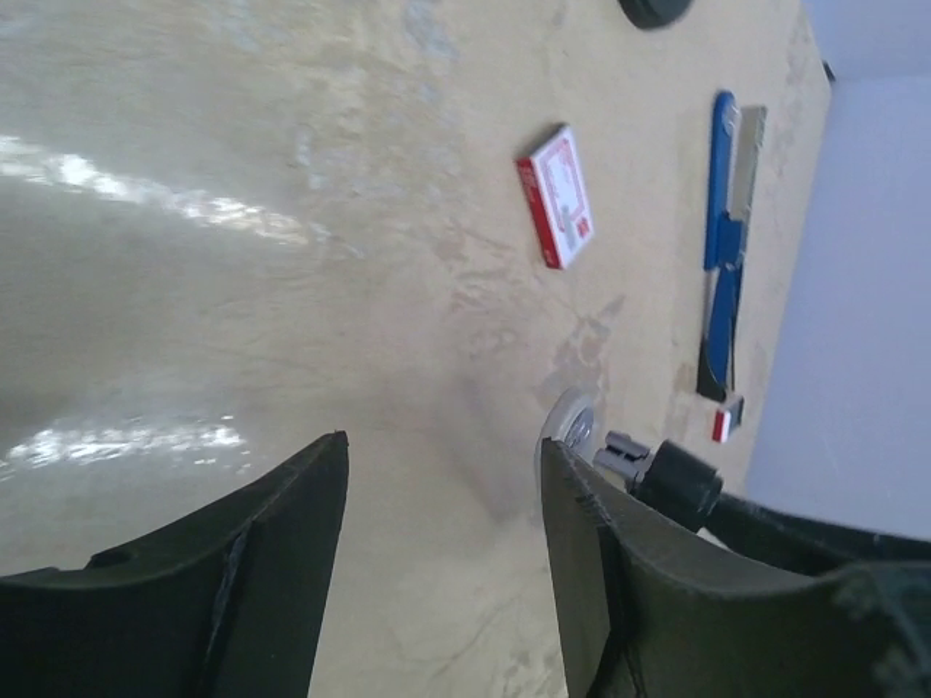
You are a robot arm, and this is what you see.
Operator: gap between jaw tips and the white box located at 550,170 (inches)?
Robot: 7.7 inches.
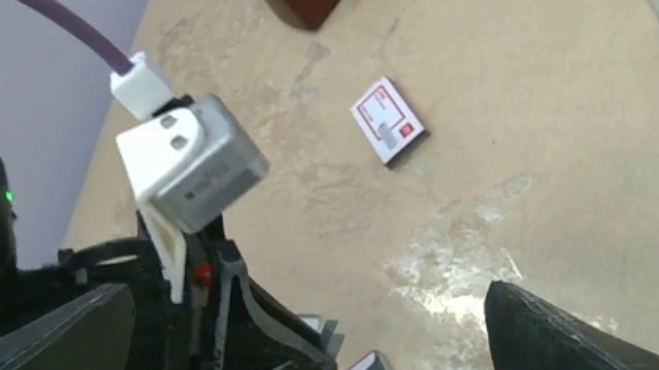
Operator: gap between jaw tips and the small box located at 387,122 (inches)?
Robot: 13.1 inches.
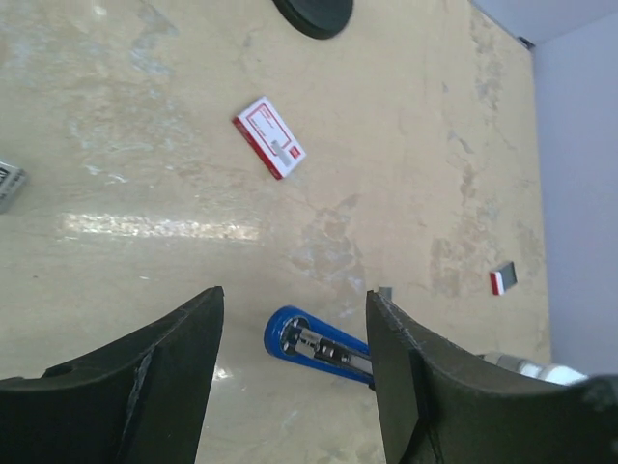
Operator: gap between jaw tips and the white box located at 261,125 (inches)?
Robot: 9.1 inches.
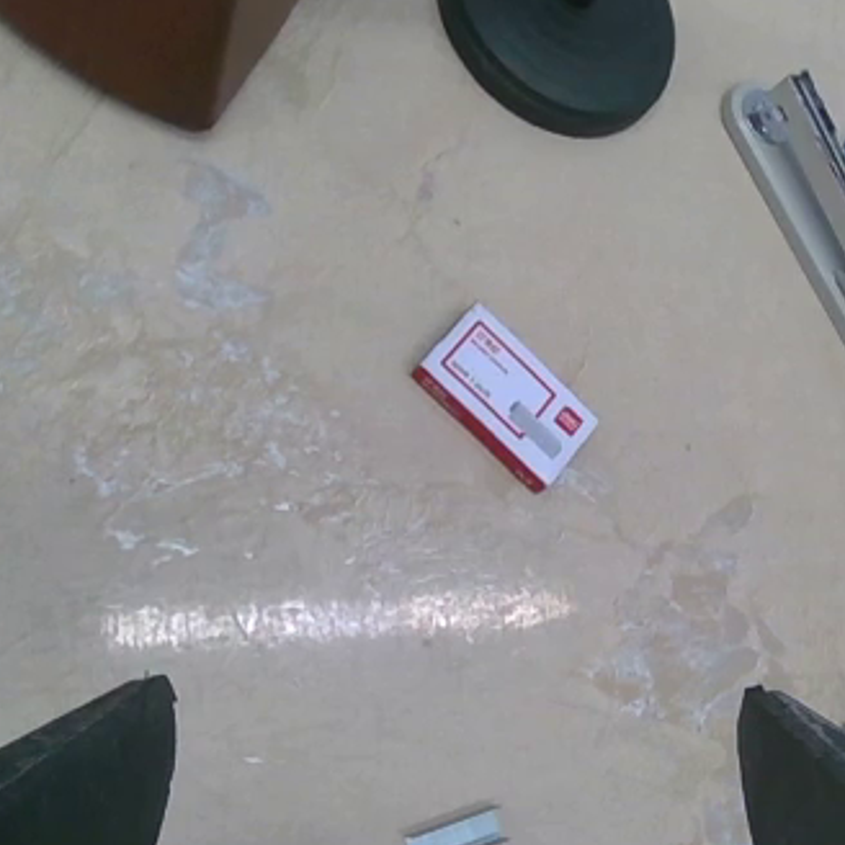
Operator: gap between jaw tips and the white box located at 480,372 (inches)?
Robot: 10.0 inches.
